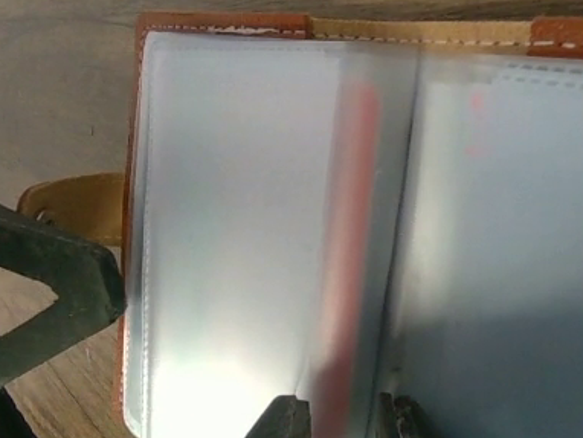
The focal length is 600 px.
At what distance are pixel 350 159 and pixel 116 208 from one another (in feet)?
0.277

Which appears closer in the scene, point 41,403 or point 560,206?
point 560,206

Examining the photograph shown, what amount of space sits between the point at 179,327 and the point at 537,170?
3.10 inches

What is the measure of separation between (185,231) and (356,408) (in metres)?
0.048

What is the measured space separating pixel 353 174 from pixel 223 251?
0.033m

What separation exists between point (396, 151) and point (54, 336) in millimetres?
89

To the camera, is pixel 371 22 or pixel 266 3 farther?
pixel 266 3

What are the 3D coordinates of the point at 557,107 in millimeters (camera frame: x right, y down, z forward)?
(32, -13, 68)

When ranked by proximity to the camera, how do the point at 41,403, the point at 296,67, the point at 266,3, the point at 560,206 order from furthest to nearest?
the point at 41,403
the point at 266,3
the point at 296,67
the point at 560,206

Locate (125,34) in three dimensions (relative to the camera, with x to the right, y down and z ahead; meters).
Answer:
(-0.047, -0.053, 0.174)

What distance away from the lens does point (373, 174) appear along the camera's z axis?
0.282 feet

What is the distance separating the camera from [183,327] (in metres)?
0.121

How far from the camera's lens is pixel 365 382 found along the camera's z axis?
93 mm

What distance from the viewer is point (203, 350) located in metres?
0.117

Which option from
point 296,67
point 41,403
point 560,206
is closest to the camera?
point 560,206

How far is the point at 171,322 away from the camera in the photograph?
0.124m

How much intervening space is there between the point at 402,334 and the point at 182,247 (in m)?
0.049

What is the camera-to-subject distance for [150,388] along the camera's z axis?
134mm

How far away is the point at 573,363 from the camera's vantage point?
7.0 cm

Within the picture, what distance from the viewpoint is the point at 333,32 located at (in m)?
0.099

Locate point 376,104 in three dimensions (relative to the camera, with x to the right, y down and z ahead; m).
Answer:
(0.012, -0.016, 0.084)

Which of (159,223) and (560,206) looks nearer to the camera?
(560,206)

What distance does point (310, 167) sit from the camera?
9.2cm
